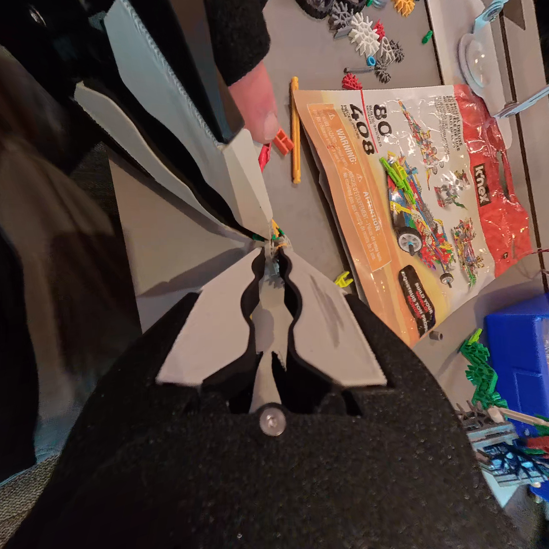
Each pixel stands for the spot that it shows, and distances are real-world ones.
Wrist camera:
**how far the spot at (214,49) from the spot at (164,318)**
9.1 centimetres

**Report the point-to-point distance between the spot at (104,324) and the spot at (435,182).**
37.6 centimetres

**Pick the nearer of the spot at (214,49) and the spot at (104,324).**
the spot at (214,49)

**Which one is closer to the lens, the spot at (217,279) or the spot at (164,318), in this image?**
the spot at (164,318)

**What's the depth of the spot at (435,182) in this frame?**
26.6 centimetres

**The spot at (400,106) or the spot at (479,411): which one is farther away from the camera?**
the spot at (400,106)

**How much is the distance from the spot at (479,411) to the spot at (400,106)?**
29.1 centimetres

